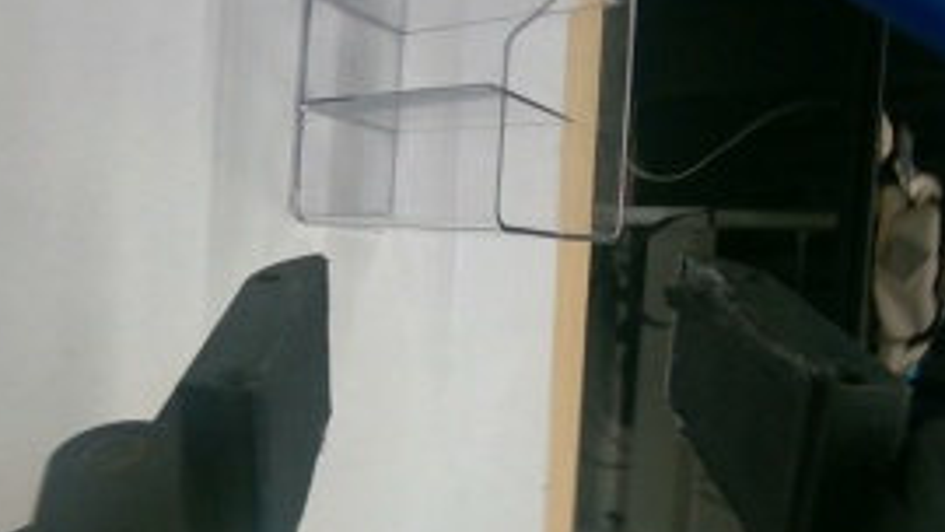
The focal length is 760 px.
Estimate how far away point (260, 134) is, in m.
0.262
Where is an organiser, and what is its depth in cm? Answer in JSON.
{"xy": [463, 134], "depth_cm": 23.3}
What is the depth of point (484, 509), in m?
0.398
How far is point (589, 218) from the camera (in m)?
0.266
